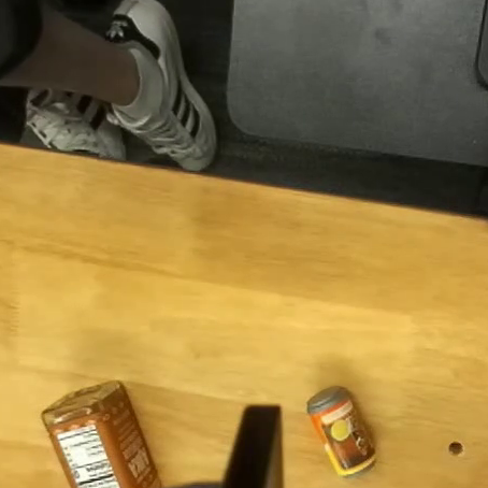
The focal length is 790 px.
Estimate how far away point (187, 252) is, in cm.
50.6
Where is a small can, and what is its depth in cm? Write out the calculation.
Pixel: (333, 411)
Opposite edges: (324, 389), (361, 471)
Size in the image = sqrt((361 - 324)^2 + (471 - 389)^2) = 90 px
Actual size: about 5.8 cm
Distance = focal length * actual size / size in the image = 790 * 5.8 / 90 = 50.9 cm
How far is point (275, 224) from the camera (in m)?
0.495
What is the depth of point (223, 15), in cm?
119.6
